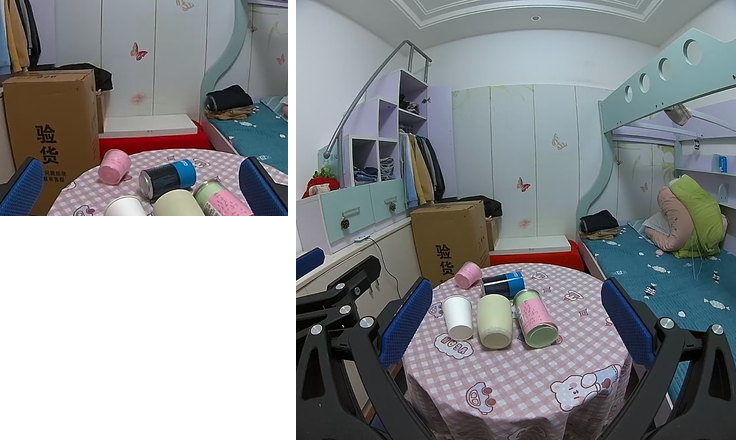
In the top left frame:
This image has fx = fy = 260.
The red-and-white platform at <152, 135> is at a depth of 165.9 centimeters.
The z-distance from the camera to the small pink cup at <114, 166> is 56.2 centimeters.
The straight-line distance between the cardboard box at <53, 135> and the green-and-pink cup at <225, 212> is 103.2 centimeters.
The span of the small pink cup at <114, 166> from edge to edge is 6.6 centimeters.
The red-and-white platform at <152, 135> lies at a distance from the small pink cup at <114, 166> of about 111.5 centimeters.
